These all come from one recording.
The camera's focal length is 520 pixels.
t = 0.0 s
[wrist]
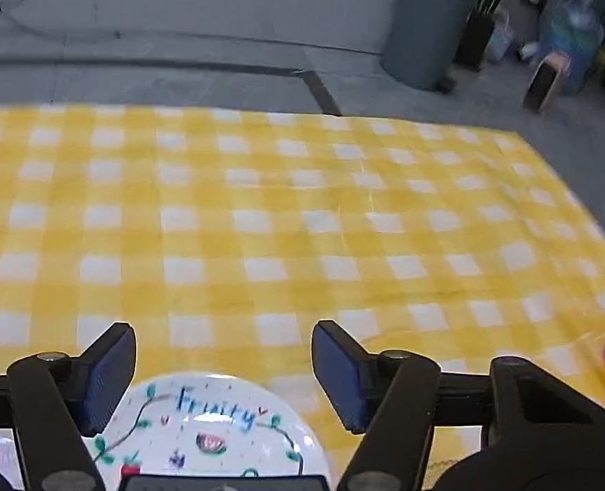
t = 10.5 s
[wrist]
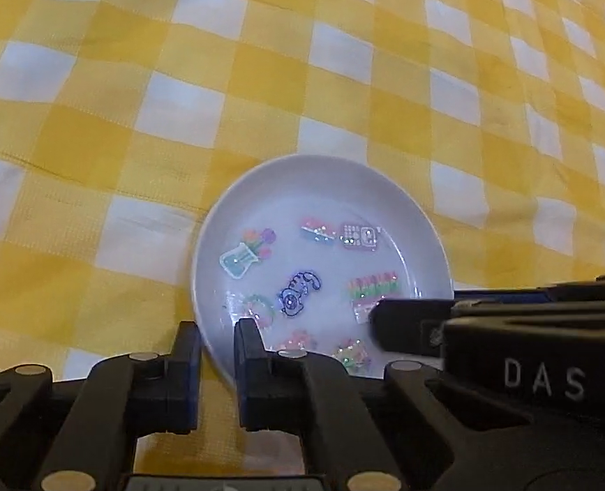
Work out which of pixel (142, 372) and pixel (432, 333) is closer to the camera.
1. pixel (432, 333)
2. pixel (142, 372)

2

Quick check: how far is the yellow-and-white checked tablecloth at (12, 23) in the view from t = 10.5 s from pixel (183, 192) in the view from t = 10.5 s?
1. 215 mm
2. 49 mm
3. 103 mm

3

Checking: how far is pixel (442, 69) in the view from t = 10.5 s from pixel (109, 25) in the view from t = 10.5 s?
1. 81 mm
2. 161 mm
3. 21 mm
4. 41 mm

2

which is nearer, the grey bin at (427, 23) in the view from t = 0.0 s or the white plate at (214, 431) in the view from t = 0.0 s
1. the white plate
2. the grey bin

1

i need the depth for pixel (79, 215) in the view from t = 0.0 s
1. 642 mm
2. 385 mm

2

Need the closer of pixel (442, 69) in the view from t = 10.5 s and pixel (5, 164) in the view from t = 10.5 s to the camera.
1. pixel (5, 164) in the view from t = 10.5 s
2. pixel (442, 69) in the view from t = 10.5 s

1

